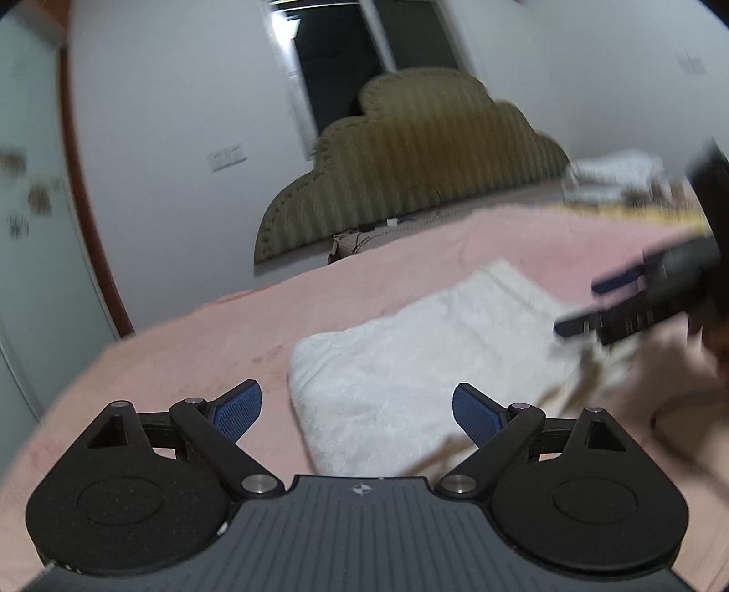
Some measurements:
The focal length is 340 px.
Which is farther from the spot the photo was taken from, point x=527, y=132 or point x=260, y=64?
=> Point x=527, y=132.
distance from camera to point x=367, y=244? Roughly is fine. Don't use digits.
=> One hundred twenty-two centimetres.
Estimate the distance that separates point x=363, y=280 and point x=255, y=61. Roughly is fine. Don't use digits.
=> One hundred thirty-six centimetres.
Please compute the straight-line distance between point x=326, y=101 and point x=599, y=422. Roughly is fine. Don't use digits.
=> One hundred sixty-six centimetres.
the depth at point x=599, y=422? Roughly is fine. Don't use digits.
=> Seven centimetres.
